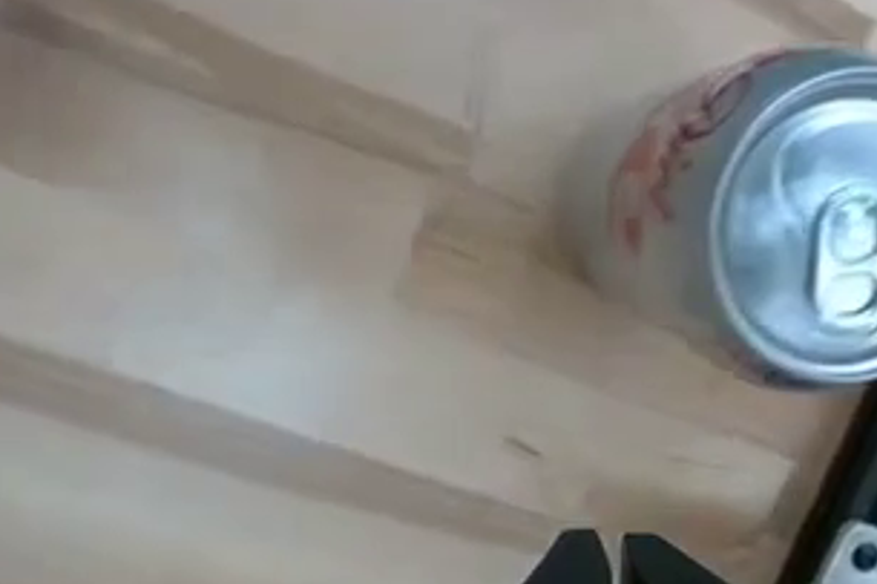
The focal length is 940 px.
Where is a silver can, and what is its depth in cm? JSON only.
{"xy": [783, 214], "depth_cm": 16.2}
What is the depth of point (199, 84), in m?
0.253
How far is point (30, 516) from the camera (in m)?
0.276
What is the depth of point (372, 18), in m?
0.255
